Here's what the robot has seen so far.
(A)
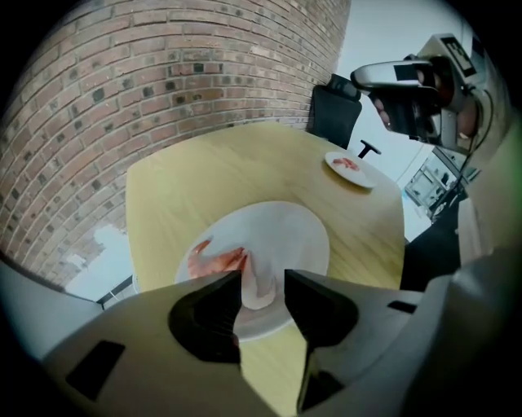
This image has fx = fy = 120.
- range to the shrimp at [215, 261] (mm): 118
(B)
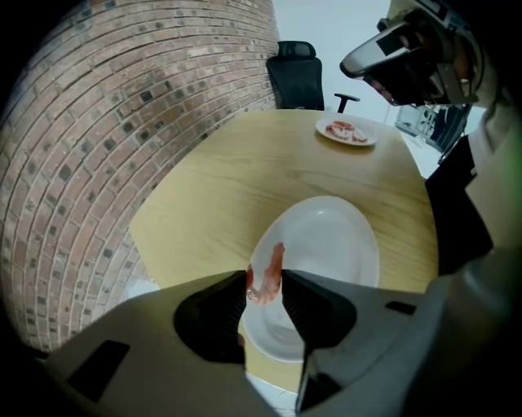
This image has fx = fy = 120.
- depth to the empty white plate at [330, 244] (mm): 125
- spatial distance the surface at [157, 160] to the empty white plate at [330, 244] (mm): 623
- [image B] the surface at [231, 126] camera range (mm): 391
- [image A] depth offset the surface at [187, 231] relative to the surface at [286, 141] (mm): -211
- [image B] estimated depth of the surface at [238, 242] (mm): 152
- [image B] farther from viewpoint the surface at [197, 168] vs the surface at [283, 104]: surface at [283, 104]
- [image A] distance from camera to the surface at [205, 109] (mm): 435
